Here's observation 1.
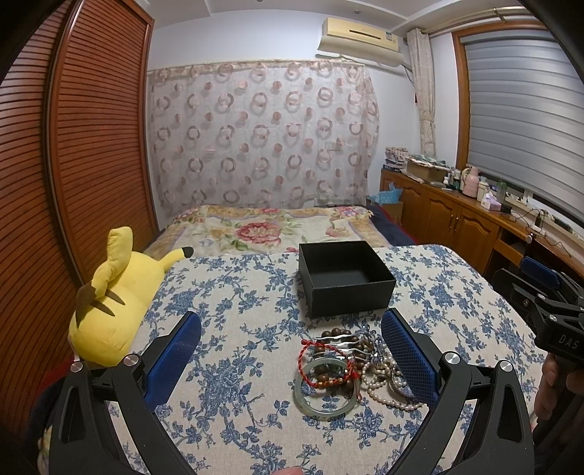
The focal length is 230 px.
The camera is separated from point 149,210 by 1157 mm.
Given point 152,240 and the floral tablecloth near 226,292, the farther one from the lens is point 152,240.
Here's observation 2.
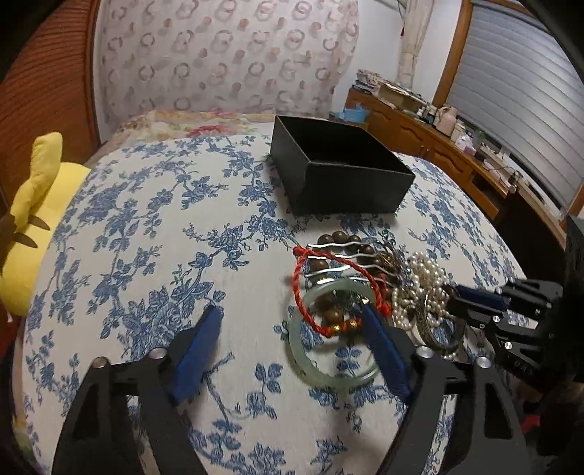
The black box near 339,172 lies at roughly 180 mm from the camera.
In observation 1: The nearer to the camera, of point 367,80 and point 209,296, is point 209,296.
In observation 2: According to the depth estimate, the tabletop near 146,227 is 169 mm from the camera.
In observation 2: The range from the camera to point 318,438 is 95 mm.
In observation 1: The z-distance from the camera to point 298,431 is 171 mm.
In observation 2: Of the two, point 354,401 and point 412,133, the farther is point 412,133.
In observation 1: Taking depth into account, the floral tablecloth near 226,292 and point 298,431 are 251 mm apart.
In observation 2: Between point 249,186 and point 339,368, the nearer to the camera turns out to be point 339,368.
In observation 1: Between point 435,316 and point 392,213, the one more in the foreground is point 435,316.
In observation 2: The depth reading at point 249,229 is 189 mm.
